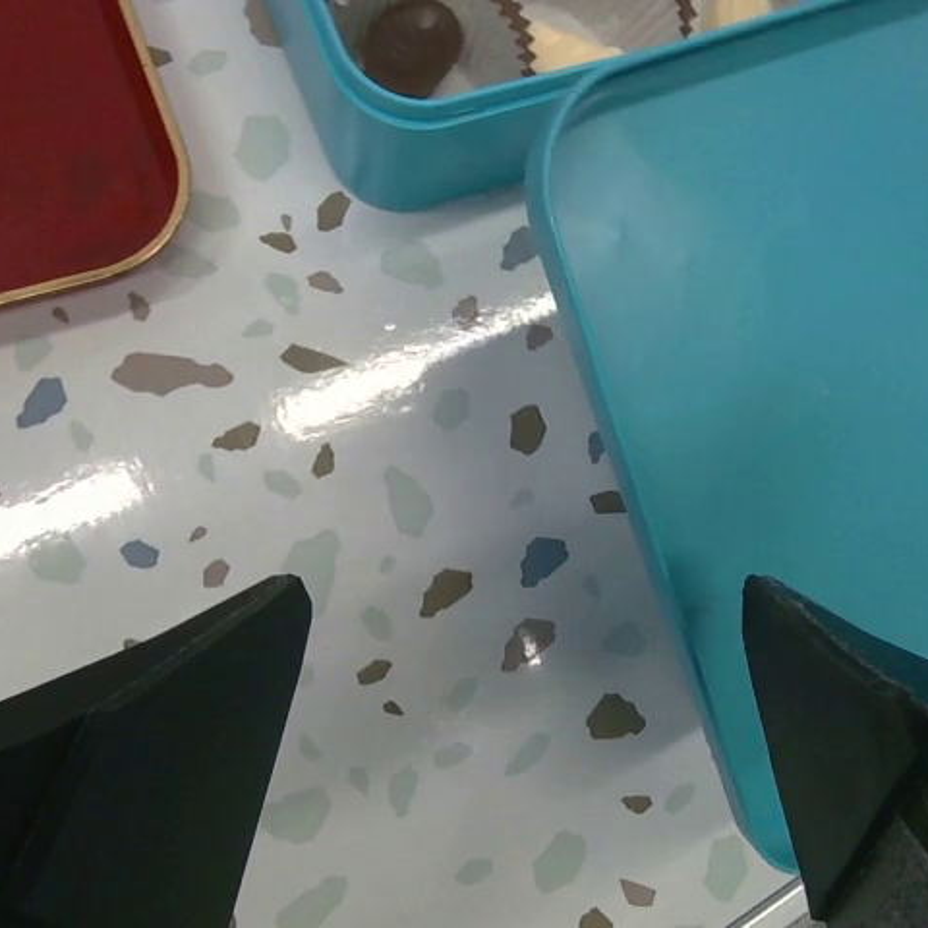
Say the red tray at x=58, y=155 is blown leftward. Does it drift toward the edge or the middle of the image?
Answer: The edge.
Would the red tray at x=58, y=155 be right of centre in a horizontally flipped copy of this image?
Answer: Yes.
